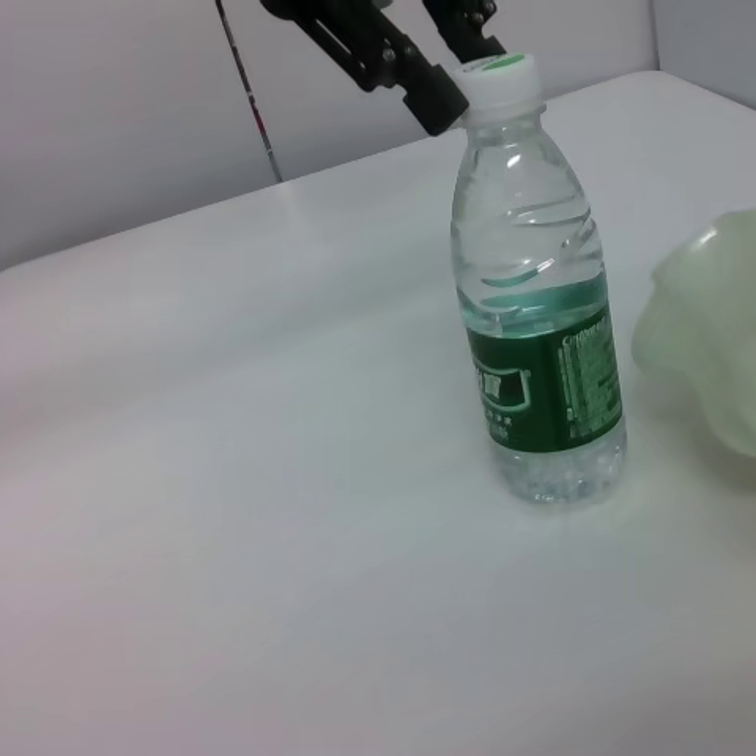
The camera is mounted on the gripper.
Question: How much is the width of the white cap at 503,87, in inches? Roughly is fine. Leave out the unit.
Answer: 1

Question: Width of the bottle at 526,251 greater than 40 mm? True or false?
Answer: true

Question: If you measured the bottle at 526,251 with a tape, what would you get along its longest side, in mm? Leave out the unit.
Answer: 184

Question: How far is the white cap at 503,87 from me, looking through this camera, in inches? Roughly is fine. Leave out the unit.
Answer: 13

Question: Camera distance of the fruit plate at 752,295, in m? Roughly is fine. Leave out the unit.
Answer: 0.47

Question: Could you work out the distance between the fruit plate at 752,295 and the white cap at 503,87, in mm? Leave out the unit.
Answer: 185

